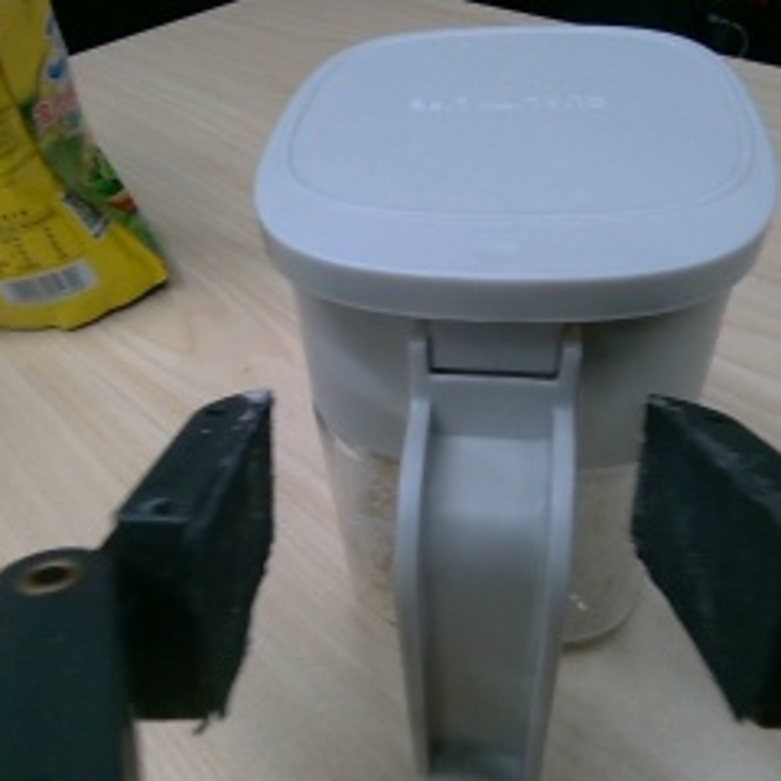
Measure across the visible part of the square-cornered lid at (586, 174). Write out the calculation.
True size ≈ 8.0 cm
Edges: (258, 174), (772, 174)
Size in the image = 772 − 258 = 514 px
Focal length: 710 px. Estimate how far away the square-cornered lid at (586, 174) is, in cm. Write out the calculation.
Distance from the camera = focal length × true size ÷ size in the image = 710 × 8.0 ÷ 514 = 11.1 cm
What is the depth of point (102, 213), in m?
0.259
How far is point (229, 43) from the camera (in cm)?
49.6
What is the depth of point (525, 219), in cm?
10.2
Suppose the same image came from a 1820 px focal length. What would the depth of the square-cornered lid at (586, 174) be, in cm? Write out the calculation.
Distance from the camera = focal length × true size ÷ size in the image = 1820 × 8.0 ÷ 514 = 28.3 cm
